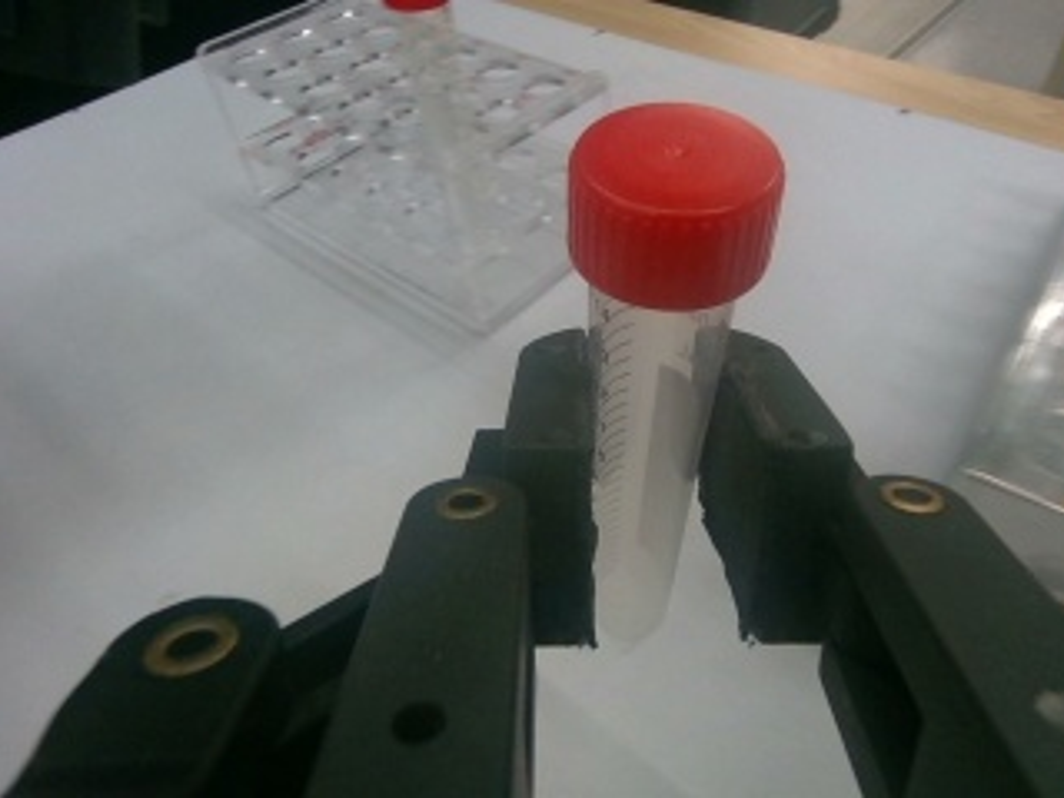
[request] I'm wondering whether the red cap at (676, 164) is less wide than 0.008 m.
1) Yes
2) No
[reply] 2
